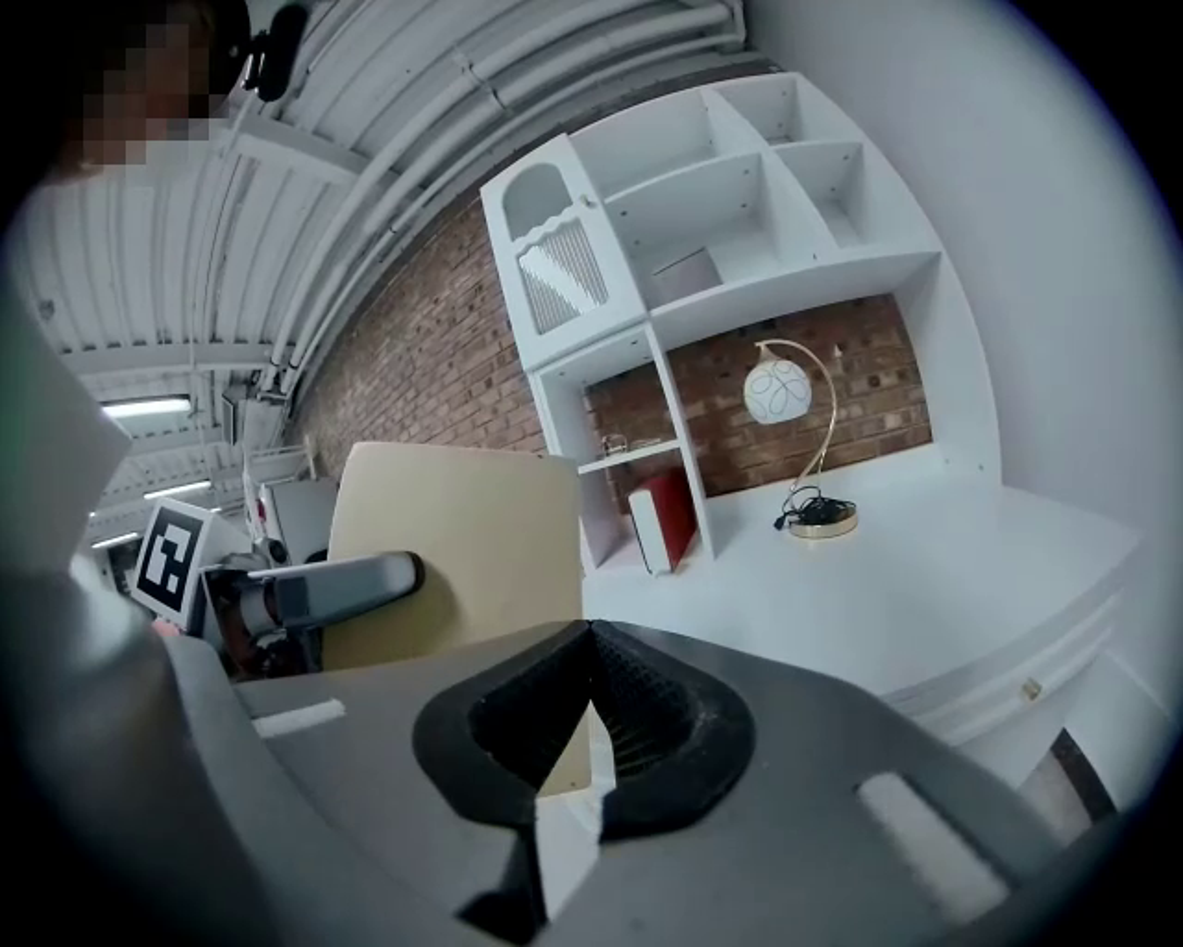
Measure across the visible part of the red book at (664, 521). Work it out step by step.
Actual size ≈ 18.5 cm
Edge pixels: (654, 476), (675, 568)
Size in the image = √((675 − 654)² + (568 − 476)²) = 94 px
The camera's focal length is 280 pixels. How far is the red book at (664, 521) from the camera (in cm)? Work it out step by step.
Depth = focal length × actual size / size in the image = 280 × 18.5 / 94 = 55.1 cm
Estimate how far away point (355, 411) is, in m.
1.56
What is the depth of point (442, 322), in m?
1.12
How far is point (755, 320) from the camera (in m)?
0.62
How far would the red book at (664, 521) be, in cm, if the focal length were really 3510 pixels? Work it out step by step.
Depth = focal length × actual size / size in the image = 3510 × 18.5 / 94 = 690.8 cm
